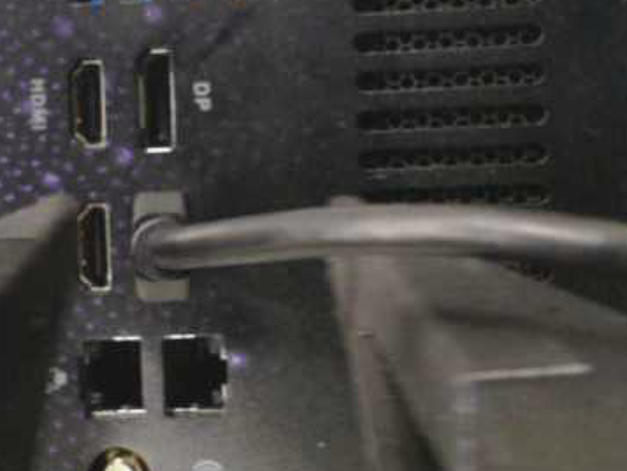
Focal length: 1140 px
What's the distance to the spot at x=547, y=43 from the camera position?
~17.9 centimeters

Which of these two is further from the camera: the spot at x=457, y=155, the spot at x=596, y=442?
the spot at x=457, y=155

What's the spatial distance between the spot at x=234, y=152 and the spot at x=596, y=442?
~11.0 centimeters

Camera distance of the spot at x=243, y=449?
~18.5 centimeters

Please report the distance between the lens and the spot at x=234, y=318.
~18.4 centimeters

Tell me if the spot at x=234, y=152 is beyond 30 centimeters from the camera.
no

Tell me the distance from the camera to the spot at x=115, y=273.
~18.5 centimeters

